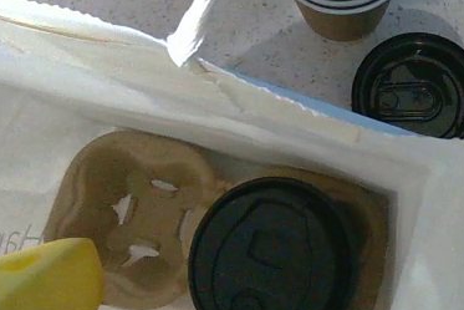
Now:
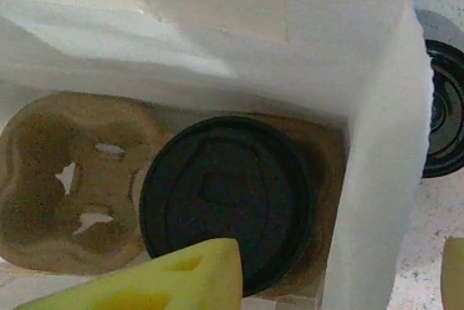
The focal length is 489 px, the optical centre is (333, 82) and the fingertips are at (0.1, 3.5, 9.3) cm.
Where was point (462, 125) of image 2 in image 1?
[459, 109]
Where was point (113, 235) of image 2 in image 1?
[159, 273]
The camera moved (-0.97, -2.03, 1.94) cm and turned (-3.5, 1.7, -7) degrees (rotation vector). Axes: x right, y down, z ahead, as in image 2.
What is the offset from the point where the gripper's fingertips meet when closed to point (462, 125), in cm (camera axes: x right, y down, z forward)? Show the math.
Match in image 1: (459, 109)
Lens distortion: small
With the camera's turn undone = (459, 109) rotated by (3.5, -1.7, 7) degrees = (441, 93)
Shift in y = 93 - 125 = -32 px
Pixels from centre = 93 - 82 = 11 px
Depth = (focal length × move down - pixels from centre × move ahead) / shift = (489 × (-2.03) - 11 × 1.94) / (-32) = (-992.67 - 21.34) / (-32) = -1014.01 / (-32) = 31.7 cm
Right of the camera = (x - centre x) × depth / focal length = (462 - 333) × 31.7 / 489 = 8.4 cm
Down from the camera = (y - centre y) × depth / focal length = (125 - 82) × 31.7 / 489 = 2.8 cm
Offset = (right, down, depth) - fingertips = (8.4, 2.8, 31.7) - (0.1, 3.5, 9.3) = (8.3, -0.7, 22.4) cm
Between the fingers? no
